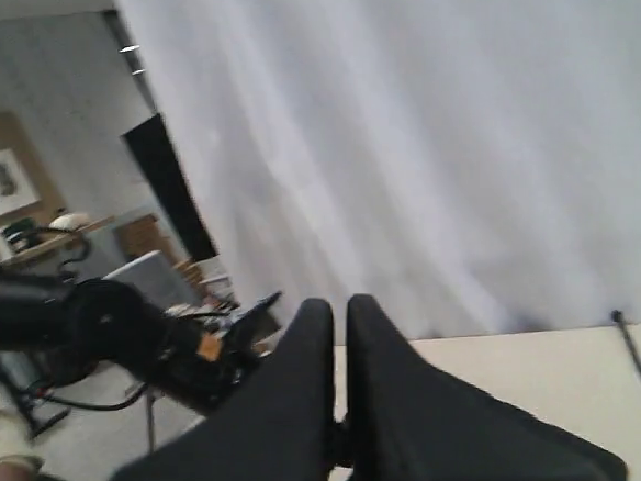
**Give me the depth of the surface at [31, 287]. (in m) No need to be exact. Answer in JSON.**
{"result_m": 0.40}

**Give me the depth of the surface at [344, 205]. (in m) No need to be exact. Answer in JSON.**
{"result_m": 0.85}

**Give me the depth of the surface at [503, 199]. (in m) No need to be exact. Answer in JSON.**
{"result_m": 0.72}

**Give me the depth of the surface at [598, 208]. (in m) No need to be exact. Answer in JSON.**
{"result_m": 0.66}

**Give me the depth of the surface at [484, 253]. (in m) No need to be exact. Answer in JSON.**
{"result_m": 0.76}

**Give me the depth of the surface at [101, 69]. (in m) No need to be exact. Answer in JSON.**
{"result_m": 4.40}

